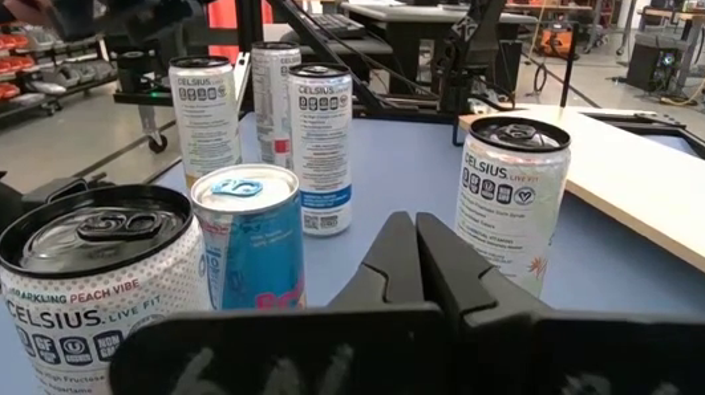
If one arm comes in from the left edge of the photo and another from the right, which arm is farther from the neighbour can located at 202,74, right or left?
Right
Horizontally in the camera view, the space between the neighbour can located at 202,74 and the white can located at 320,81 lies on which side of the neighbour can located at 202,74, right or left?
Right
